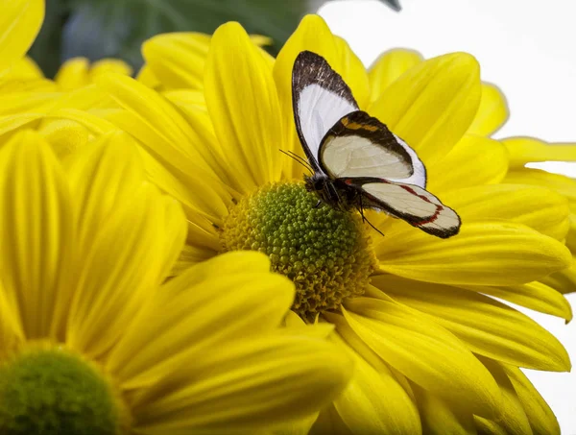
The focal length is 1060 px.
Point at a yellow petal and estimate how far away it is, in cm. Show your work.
Position in the image: (474, 255)
Edges: (378, 255), (568, 255)
Span in pixels = 568 − 378 = 190 px
Actual span ≈ 2.7 cm
Depth = focal length × actual span / span in pixels = 1060 × 2.7 / 190 = 15.1 cm
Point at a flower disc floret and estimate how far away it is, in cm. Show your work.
Position in the image: (303, 244)
Edges: (240, 202), (365, 286)
Span in pixels = √((365 − 240)² + (286 − 202)²) = 151 px
Actual span ≈ 2.1 cm
Depth = focal length × actual span / span in pixels = 1060 × 2.1 / 151 = 14.7 cm
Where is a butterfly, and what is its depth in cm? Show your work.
Position in the image: (359, 153)
Edges: (292, 70), (442, 237)
Span in pixels = √((442 − 292)² + (237 − 70)²) = 224 px
Actual span ≈ 3.1 cm
Depth = focal length × actual span / span in pixels = 1060 × 3.1 / 224 = 14.7 cm
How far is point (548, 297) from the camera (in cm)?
15.6
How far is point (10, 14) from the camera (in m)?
0.151
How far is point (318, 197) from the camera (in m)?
0.150
